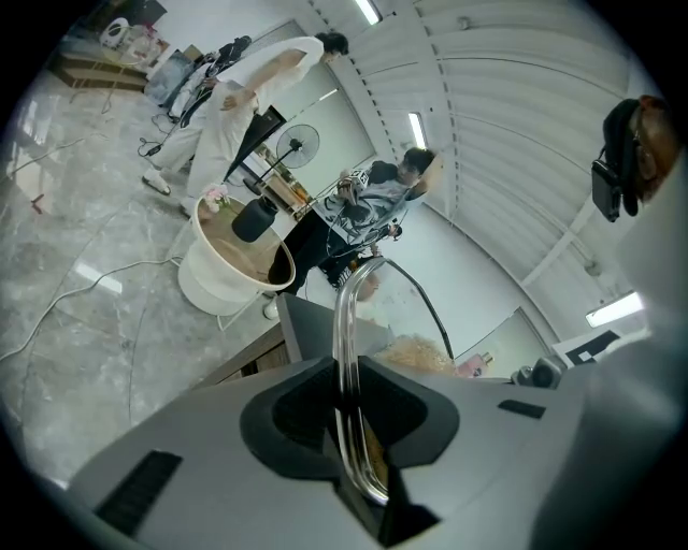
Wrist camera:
**Question:** does pixel x=317, y=263 sit closer to the lens than pixel x=448, y=326 does
Return a boolean.
**Answer:** true

**Question:** Does pixel x=445, y=188 appear deeper in the image than pixel x=225, y=297? Return a boolean.
**Answer:** true

**Question:** What's the depth to pixel x=456, y=315? Measure in centimeters. Answer in a sentence.
**Answer:** Its depth is about 241 centimeters.

